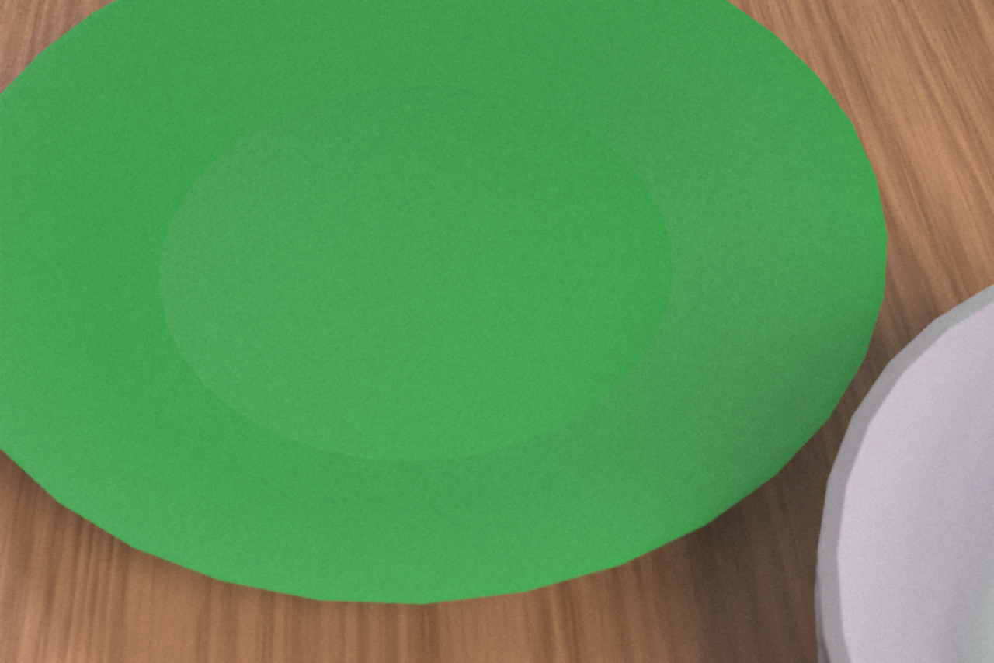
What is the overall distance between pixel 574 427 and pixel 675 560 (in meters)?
0.036

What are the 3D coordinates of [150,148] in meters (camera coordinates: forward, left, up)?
(0.357, 0.086, 0.045)

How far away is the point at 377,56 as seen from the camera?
15.09 inches

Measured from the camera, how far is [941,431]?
0.268 metres

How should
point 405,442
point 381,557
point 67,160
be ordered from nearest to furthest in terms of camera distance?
point 381,557 → point 405,442 → point 67,160

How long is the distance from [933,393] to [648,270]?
92 millimetres

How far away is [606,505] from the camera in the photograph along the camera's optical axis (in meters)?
0.280

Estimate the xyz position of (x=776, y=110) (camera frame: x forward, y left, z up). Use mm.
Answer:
(353, -69, 54)

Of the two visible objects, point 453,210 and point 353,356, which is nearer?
point 353,356

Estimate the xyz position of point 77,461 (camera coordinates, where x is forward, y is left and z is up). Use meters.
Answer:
(0.281, 0.082, -0.025)

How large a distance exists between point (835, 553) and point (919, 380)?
0.046 m

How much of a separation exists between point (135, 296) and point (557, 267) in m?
0.098

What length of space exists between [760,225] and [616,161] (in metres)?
0.045

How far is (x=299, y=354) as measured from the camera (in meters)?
0.321

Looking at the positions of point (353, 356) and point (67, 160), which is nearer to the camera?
point (353, 356)

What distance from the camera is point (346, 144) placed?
0.366 m

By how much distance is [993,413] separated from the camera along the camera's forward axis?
27.4 cm

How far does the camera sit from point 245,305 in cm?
33.0

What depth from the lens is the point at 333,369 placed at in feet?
1.045

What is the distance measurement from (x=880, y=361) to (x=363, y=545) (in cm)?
12.9

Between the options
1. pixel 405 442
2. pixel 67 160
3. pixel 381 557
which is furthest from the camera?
pixel 67 160

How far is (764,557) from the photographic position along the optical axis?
293 mm

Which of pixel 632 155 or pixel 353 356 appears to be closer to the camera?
pixel 353 356
